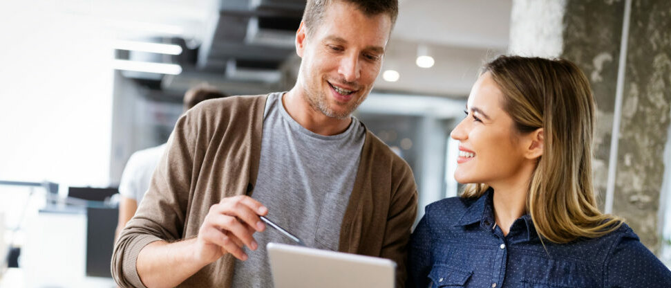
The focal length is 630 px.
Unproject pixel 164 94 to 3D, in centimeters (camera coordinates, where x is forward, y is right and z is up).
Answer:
(1651, -452, 131)

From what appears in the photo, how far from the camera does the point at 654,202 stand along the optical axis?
9.73ft

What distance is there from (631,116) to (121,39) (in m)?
8.73

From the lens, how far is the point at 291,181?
1.53m

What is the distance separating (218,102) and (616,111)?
1953mm

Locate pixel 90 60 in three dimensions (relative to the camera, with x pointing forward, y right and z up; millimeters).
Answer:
(12213, -4828, 1639)

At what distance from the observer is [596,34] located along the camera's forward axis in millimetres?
2724

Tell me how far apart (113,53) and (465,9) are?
6583mm

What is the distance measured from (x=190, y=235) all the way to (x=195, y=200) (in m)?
0.08

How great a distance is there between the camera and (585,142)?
62.9 inches

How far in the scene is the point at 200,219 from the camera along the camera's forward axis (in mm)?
1472

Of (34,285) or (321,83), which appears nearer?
(321,83)

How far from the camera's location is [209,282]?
1.46 metres

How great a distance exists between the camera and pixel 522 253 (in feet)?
5.14

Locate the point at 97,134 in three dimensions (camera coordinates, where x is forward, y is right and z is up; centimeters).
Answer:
(1297, -496, 19)

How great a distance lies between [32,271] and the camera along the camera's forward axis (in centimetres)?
418

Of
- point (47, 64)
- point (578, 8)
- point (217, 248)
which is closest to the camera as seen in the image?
point (217, 248)

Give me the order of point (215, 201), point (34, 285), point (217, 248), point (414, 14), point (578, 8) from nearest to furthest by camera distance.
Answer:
1. point (217, 248)
2. point (215, 201)
3. point (578, 8)
4. point (34, 285)
5. point (414, 14)

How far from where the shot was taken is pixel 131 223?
56.5 inches

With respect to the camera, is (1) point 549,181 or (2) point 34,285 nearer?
(1) point 549,181

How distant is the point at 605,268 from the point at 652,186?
1714mm

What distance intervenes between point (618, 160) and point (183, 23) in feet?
24.4

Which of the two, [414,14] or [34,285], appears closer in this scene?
[34,285]
